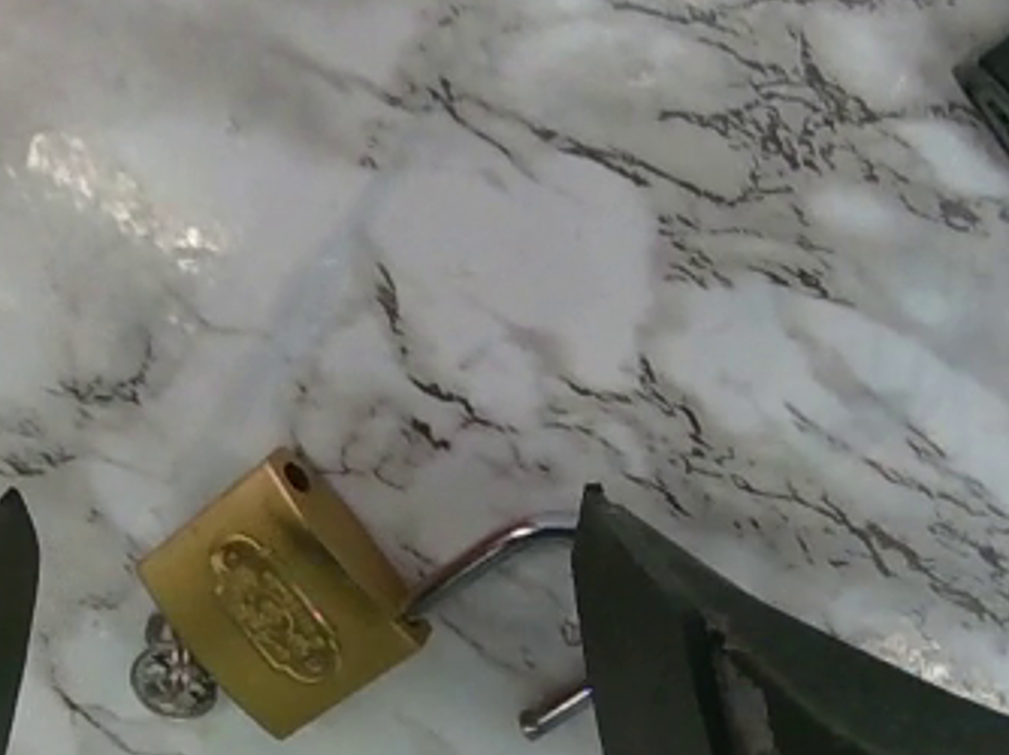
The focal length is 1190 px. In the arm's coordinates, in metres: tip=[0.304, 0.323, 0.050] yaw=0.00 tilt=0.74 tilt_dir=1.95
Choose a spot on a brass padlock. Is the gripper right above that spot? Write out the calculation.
Brass padlock: at (276, 596)
Going straight down, the gripper lands at: (383, 464)
Error right in the image ~ -0.013 m
Error up in the image ~ -0.018 m
Image right, in the arm's axes = (cos(yaw), sin(yaw)) = (cos(0.00), sin(0.00)) = (1.000, 0.000)
Image up, in the arm's axes = (-sin(yaw), cos(yaw)) = (0.000, 1.000)
Move = error right * image right + error up * image up = -0.013 * (1.000, 0.000) + (-0.018) * (0.000, 1.000) = (-0.013, -0.018) m
New position = tip + move = (0.304, 0.323) + (-0.013, -0.018) = (0.291, 0.305) m
Length of the move = sqrt((-0.013)**2 + (-0.018)**2) = 0.022 m
Lined up (within 0.02 m)? 0.022 >= 0.02, so no
